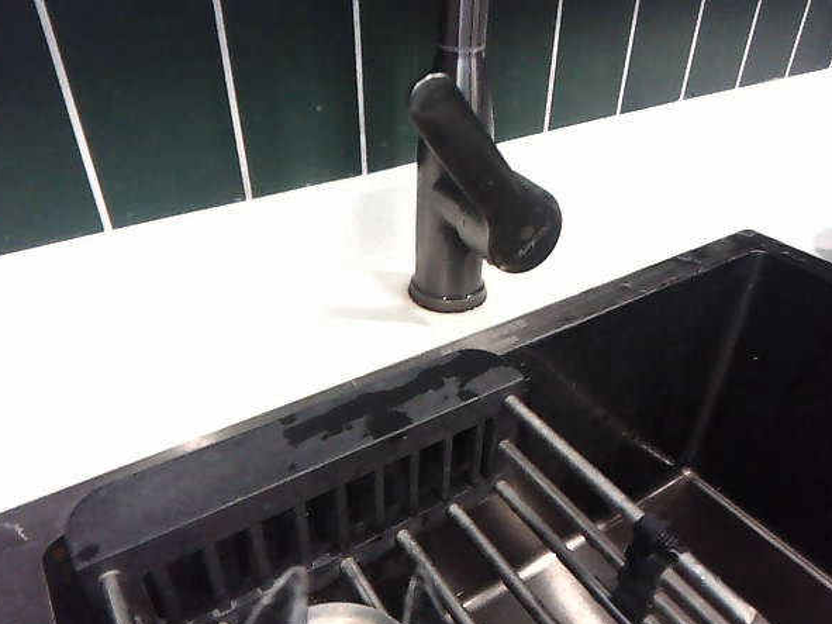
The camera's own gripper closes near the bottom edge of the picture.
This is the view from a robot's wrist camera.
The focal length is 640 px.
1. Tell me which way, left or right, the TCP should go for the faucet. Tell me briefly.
Pretty sure it's right.
